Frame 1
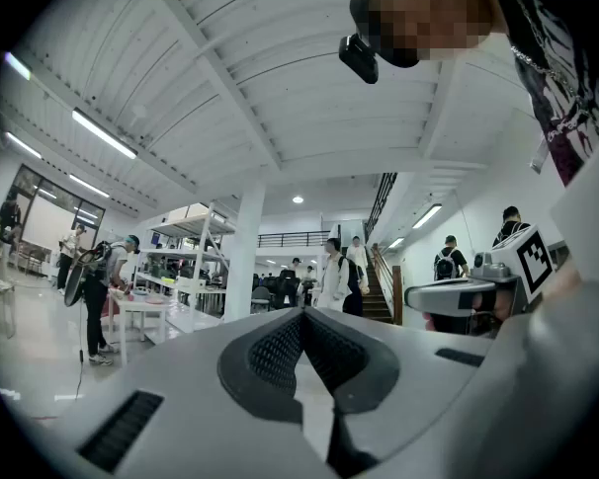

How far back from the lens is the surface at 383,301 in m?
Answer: Somewhere near 3.29 m.
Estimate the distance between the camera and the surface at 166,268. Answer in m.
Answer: It's about 1.90 m away.
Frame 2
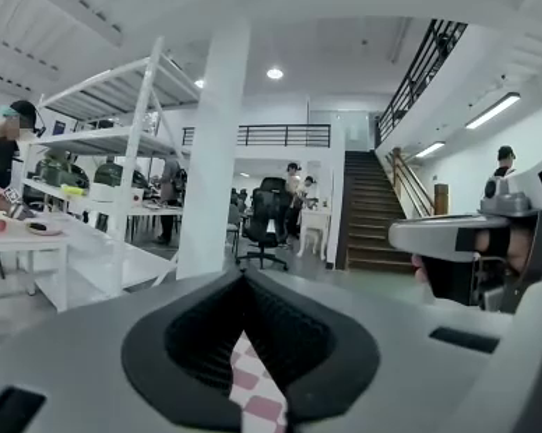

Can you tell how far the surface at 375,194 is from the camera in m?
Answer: That's 4.40 m.
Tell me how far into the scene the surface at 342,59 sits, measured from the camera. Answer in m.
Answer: That's 4.86 m.
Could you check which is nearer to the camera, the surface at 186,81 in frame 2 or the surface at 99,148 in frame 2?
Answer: The surface at 186,81 in frame 2 is in front.
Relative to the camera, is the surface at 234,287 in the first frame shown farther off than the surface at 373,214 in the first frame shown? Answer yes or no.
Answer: no
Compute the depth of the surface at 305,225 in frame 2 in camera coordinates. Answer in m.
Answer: Estimated at 3.65 m.
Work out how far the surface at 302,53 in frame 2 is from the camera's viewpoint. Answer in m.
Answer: Somewhere near 4.48 m.
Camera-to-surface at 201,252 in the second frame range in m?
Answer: Estimated at 1.27 m.
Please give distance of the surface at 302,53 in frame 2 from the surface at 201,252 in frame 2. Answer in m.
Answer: 5.60 m
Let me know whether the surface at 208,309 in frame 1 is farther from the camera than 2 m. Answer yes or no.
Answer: yes
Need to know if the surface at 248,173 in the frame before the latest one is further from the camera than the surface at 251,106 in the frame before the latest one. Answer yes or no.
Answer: yes
